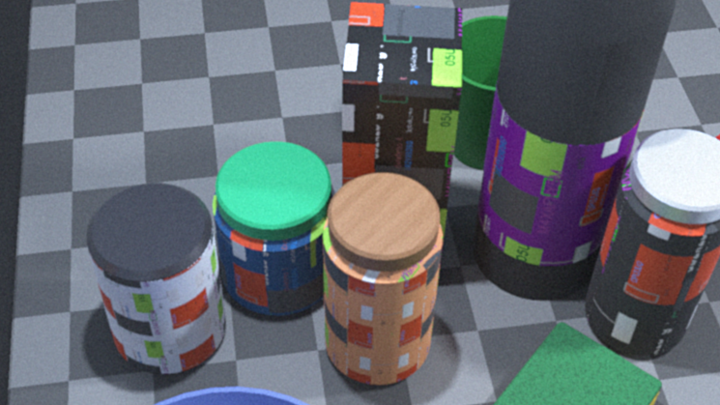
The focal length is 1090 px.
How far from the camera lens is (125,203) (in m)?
0.652

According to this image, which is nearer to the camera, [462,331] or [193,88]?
[462,331]

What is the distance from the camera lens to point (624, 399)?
666 mm

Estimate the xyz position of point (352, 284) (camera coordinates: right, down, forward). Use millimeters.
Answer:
(-4, 46, 619)

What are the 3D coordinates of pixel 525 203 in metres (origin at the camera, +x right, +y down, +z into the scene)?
(0.102, 0.001, 0.675)

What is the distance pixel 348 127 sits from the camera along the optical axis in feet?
2.085

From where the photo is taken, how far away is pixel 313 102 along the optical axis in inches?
33.98

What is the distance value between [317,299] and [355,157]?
122mm

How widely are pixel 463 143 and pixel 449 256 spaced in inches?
3.53

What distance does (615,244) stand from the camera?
65.9 centimetres

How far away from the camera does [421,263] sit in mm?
615

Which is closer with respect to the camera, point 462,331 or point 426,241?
point 426,241

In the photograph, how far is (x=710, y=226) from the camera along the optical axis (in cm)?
61.5

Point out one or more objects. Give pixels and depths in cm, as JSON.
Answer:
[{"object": "can", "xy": [158, 276], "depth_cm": 62.1}, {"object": "box", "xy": [402, 95], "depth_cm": 61.3}, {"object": "jar", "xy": [273, 226], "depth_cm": 66.1}]

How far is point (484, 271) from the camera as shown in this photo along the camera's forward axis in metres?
0.754

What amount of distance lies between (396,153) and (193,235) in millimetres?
129

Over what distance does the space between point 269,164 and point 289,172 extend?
1.5 centimetres
